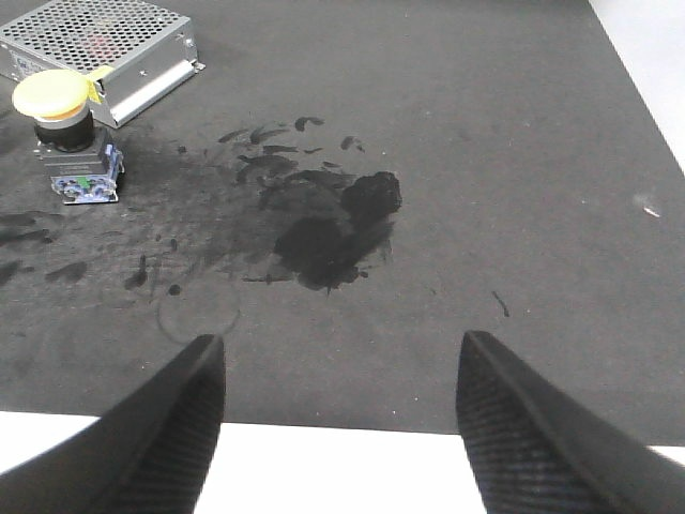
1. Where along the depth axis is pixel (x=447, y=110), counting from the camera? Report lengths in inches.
16.2
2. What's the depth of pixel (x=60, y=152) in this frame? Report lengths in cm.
30.9
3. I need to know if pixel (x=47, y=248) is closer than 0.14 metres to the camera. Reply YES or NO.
NO
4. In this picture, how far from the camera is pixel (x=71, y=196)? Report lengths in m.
0.334
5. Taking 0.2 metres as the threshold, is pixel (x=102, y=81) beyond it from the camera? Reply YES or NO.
YES
